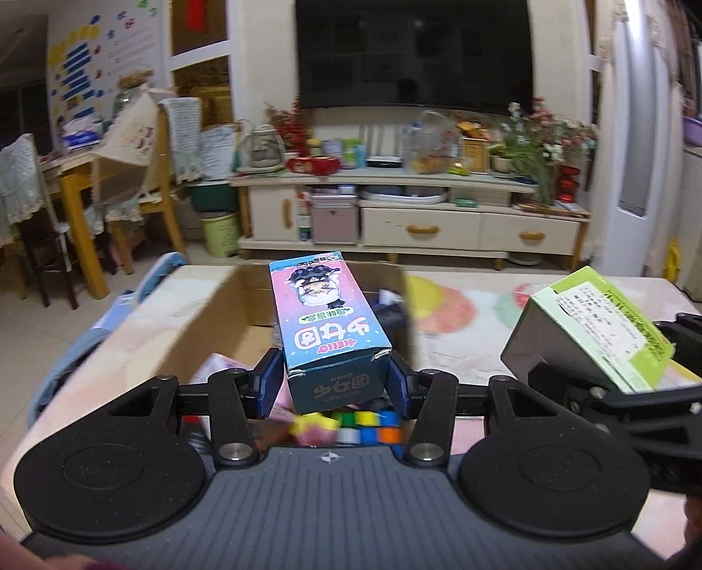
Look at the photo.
What's the camera's distance to the dark television at pixel column 415, row 53?
roughly 1.22 m
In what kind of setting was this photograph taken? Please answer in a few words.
A living room in a home
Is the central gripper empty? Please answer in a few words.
No, it is holding something.
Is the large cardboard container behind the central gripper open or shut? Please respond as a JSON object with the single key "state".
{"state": "open"}
